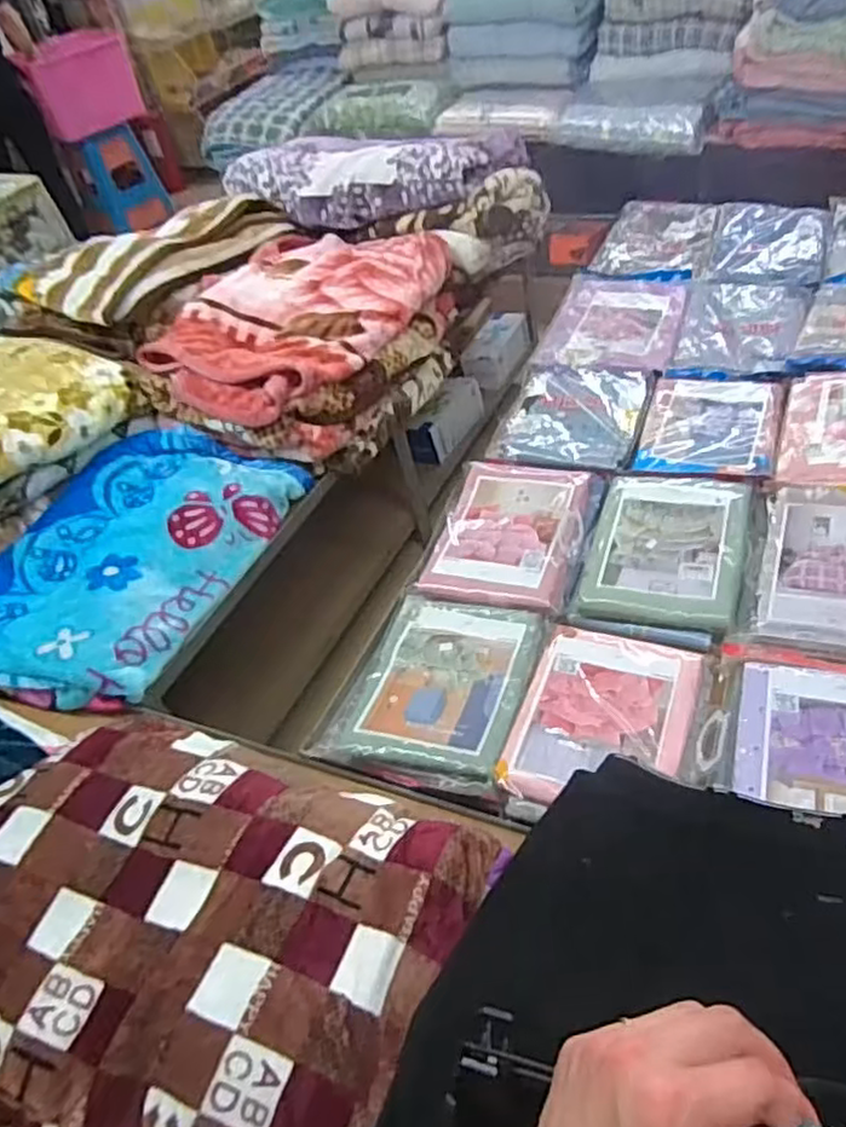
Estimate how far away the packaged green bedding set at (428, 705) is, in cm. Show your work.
Opposite edges: (499, 608), (432, 787)
True size ~ 31.6 cm
Size in pixels = sqrt((499 - 432)**2 + (787 - 608)**2) = 191 px
Focal length ~ 760 px
Depth = focal length * true size / size in pixels = 760 * 31.6 / 191 = 125.7 cm
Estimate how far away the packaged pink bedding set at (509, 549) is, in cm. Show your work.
Opposite edges: (532, 467), (488, 606)
True size ~ 27.8 cm
Size in pixels = sqrt((532 - 488)**2 + (606 - 467)**2) = 146 px
Depth = focal length * true size / size in pixels = 760 * 27.8 / 146 = 144.7 cm
